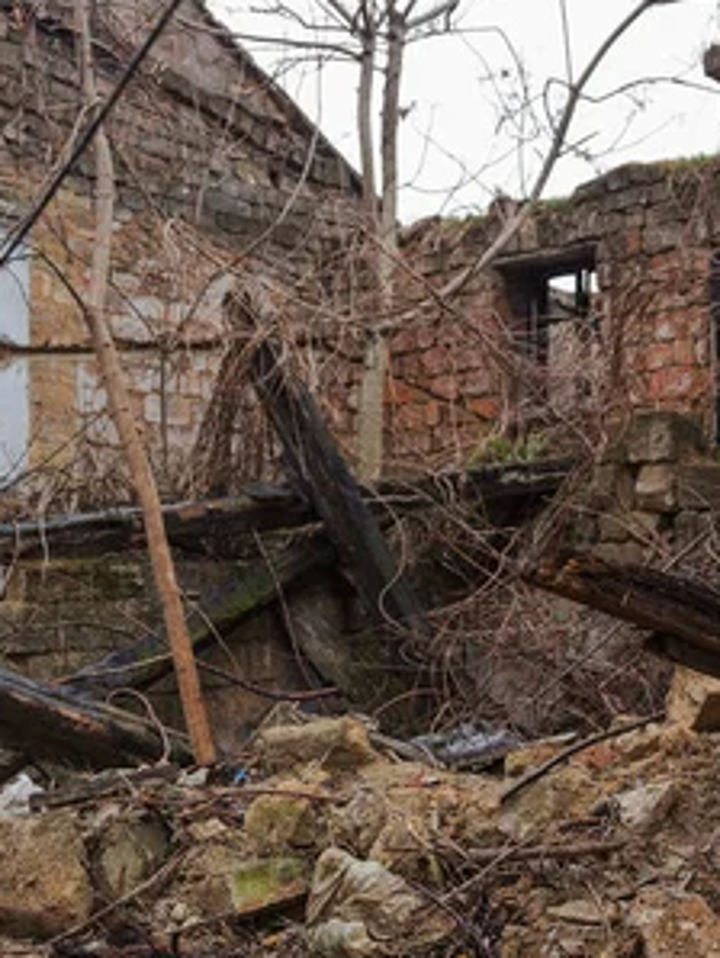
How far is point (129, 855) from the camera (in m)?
3.215
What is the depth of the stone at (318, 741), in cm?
370.1
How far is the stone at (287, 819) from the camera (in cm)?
320.1
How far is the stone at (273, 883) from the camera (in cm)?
299.4
